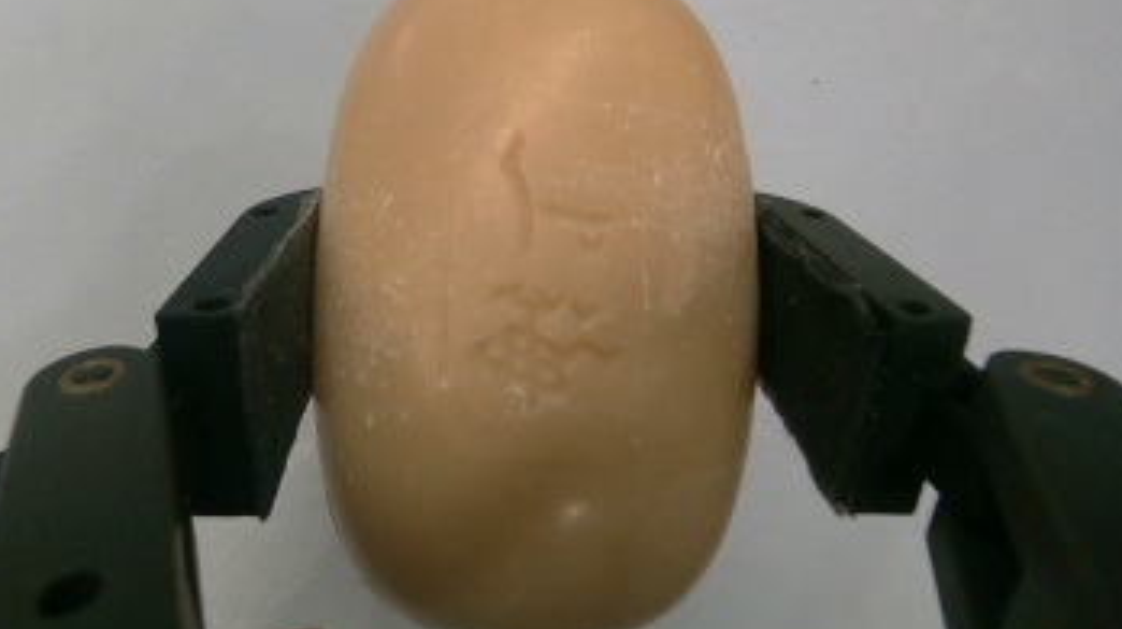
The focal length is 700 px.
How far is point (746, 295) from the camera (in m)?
0.086
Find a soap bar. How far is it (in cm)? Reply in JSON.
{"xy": [536, 253], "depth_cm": 7.6}
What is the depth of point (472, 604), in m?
0.078
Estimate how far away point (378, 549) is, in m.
0.080
